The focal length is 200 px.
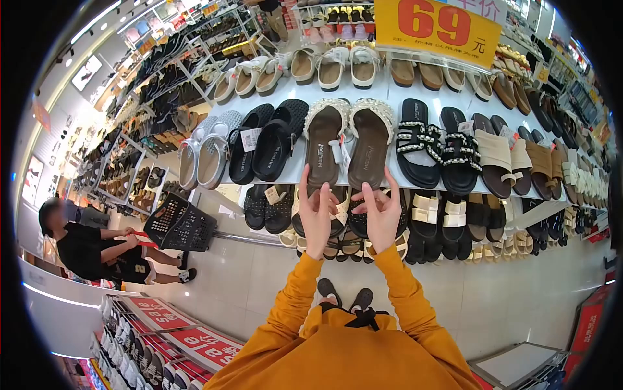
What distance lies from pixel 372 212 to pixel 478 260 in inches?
57.49

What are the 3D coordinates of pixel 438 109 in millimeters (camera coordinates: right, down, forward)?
(308, -244, 406)

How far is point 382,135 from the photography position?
386mm

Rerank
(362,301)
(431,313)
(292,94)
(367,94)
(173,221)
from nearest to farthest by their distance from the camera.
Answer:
(431,313)
(367,94)
(292,94)
(362,301)
(173,221)

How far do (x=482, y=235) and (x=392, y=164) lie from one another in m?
0.505

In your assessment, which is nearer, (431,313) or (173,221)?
(431,313)

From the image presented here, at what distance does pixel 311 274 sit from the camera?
1.272ft

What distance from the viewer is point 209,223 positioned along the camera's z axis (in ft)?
5.256

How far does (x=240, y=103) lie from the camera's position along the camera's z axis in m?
0.539

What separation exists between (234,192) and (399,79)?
0.891m

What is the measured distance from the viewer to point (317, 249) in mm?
373

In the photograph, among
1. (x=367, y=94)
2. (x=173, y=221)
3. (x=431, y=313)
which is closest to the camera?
(x=431, y=313)

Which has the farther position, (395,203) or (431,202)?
(431,202)

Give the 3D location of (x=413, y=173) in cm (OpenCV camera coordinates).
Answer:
(18.0, -5.8, 34.7)

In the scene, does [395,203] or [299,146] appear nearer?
[395,203]

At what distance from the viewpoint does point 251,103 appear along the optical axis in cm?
52.5

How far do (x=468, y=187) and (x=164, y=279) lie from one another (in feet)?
6.891

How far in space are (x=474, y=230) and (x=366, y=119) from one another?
543 millimetres

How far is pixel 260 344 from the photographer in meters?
0.291

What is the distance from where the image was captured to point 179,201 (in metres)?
1.536

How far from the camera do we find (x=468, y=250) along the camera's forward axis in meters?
0.793

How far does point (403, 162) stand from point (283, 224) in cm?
46.6

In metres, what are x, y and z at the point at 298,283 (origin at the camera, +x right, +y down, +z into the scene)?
(-0.041, 0.157, 0.373)
